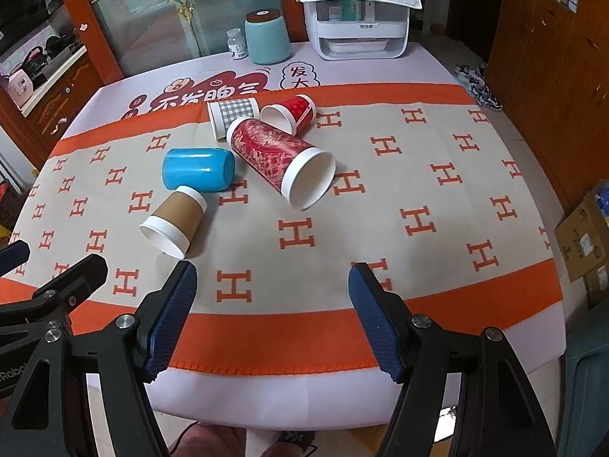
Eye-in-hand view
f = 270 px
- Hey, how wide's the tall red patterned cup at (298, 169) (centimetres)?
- approx. 7.5 cm
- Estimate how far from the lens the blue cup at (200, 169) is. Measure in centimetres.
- approx. 41.1 cm
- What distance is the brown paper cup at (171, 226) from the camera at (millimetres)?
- approx. 348 mm
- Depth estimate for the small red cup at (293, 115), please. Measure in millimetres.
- approx. 450 mm
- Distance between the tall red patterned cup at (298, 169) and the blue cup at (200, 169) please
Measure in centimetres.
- approx. 16.2 cm
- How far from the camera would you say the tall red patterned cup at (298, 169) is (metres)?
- approx. 0.341 m
